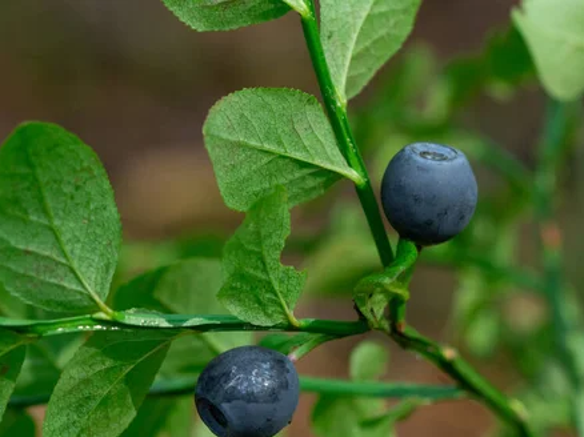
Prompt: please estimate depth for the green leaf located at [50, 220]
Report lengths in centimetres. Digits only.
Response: 10.9

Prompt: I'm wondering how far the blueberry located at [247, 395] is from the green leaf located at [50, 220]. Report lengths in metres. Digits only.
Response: 0.021

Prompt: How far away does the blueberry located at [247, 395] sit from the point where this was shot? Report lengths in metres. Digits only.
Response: 0.104

